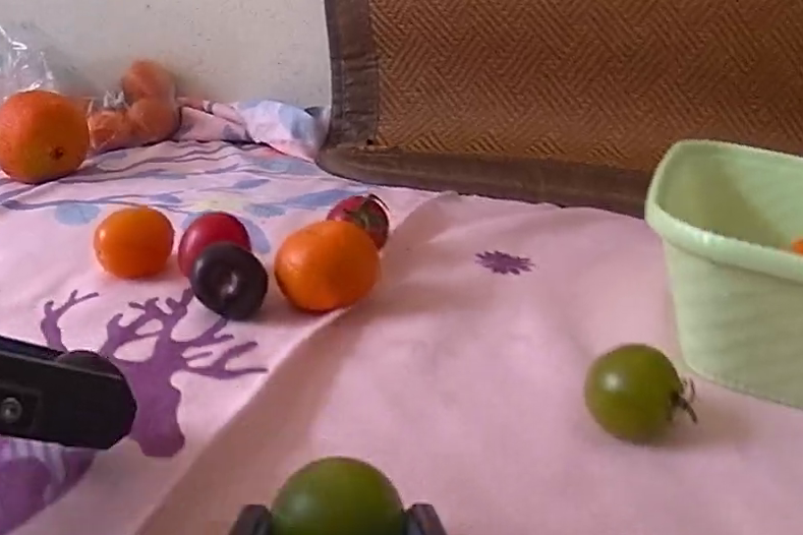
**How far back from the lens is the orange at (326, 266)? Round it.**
11 in

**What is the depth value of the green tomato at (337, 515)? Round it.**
5 in

